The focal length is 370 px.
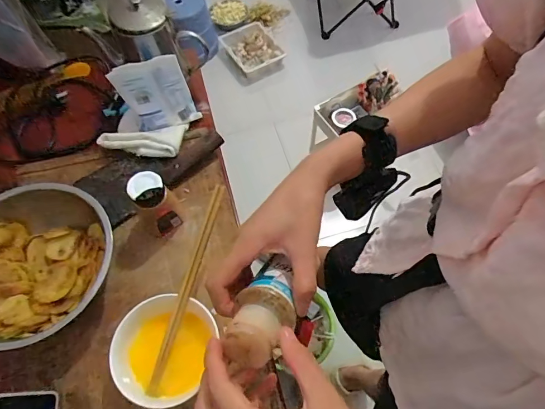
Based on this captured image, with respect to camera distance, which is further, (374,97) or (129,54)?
(374,97)

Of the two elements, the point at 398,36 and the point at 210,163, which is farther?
the point at 398,36

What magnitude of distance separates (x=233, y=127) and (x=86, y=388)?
57.46 inches

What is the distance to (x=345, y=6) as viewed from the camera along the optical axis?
6.607 feet

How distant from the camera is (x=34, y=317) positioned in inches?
18.64

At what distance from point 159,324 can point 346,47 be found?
1.866 meters

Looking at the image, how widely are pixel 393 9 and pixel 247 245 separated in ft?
6.654

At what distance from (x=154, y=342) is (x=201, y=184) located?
25.7 cm

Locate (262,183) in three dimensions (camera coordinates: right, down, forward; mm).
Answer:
(-53, -113, 2012)

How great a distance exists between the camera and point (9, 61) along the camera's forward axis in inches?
29.42

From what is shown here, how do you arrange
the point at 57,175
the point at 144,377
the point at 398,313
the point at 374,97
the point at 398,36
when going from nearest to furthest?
the point at 398,313
the point at 144,377
the point at 57,175
the point at 374,97
the point at 398,36

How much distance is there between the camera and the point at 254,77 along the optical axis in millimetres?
1830

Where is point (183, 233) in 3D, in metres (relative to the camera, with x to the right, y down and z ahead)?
(-0.137, 0.045, 0.576)

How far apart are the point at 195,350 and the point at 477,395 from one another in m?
0.320

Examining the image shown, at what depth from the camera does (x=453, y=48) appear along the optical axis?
141.9 centimetres

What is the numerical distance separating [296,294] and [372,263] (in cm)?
25.1

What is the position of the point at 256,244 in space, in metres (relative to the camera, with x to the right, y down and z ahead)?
(-0.013, 0.032, 0.297)

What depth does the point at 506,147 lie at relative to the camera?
0.236 m

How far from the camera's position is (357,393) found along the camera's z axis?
3.609 ft

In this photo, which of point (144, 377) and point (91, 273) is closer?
point (144, 377)

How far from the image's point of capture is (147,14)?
610 mm

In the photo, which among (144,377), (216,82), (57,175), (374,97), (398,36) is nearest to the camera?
(144,377)

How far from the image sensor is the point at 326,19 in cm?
197.7
